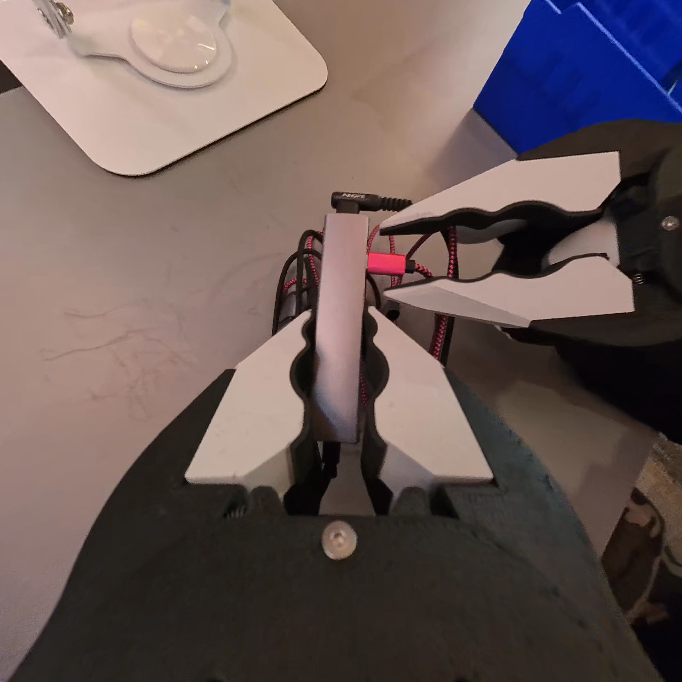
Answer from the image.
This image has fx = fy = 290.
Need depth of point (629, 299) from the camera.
The camera is 11.9 centimetres from point (629, 299).
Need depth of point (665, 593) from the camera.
The camera is 27.2 centimetres from point (665, 593).
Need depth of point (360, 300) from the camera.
The camera is 12.6 centimetres from point (360, 300).
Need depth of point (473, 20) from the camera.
The camera is 34.9 centimetres from point (473, 20).
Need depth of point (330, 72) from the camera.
The camera is 28.0 centimetres from point (330, 72).
